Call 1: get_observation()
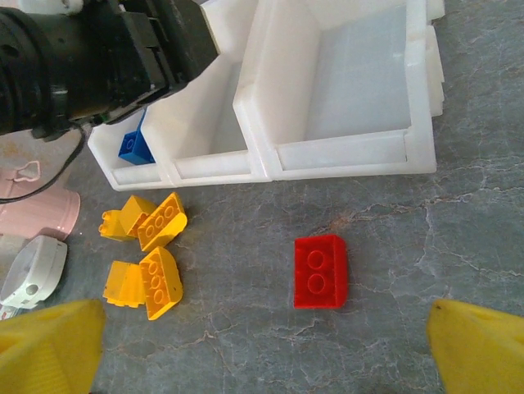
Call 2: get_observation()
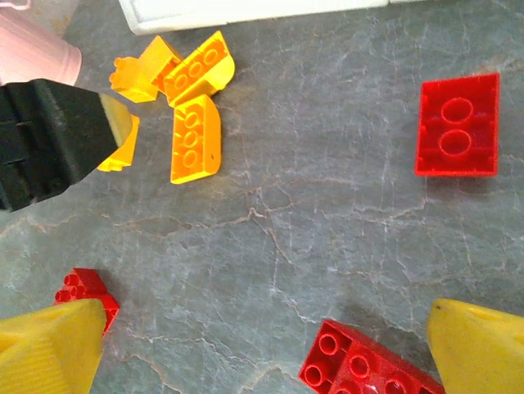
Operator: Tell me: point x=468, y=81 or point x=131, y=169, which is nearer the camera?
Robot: point x=468, y=81
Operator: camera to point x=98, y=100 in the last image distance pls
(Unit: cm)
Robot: 19.6
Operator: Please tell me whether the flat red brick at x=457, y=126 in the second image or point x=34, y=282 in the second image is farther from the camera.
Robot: point x=34, y=282 in the second image
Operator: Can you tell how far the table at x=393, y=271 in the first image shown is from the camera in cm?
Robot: 21.0
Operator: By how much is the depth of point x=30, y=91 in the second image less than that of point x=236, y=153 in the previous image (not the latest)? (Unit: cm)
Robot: 9.7
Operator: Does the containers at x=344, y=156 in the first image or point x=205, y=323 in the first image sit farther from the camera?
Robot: point x=205, y=323 in the first image
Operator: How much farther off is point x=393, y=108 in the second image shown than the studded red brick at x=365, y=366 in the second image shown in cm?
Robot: 4.5
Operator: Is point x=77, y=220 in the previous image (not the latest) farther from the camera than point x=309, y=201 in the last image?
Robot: Yep
